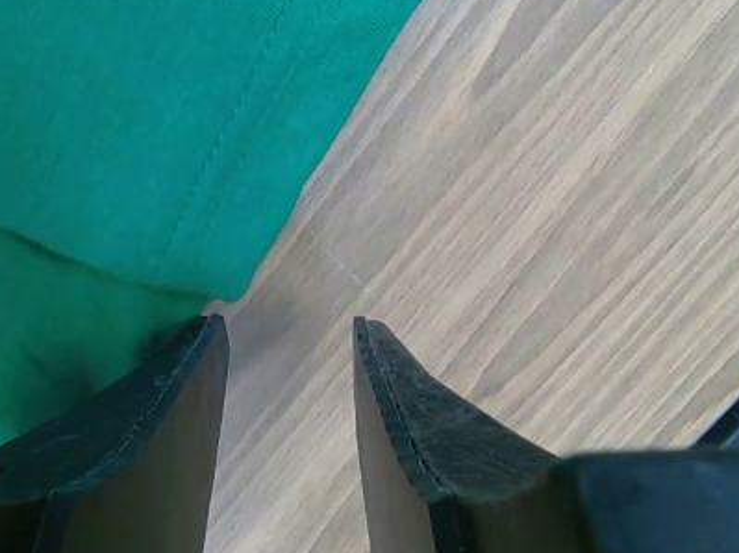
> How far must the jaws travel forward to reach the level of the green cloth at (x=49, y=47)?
Approx. 0.8 centimeters.
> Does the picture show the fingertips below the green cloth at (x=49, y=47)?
Yes.
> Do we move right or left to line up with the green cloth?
Left.
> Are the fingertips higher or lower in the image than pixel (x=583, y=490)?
Higher.
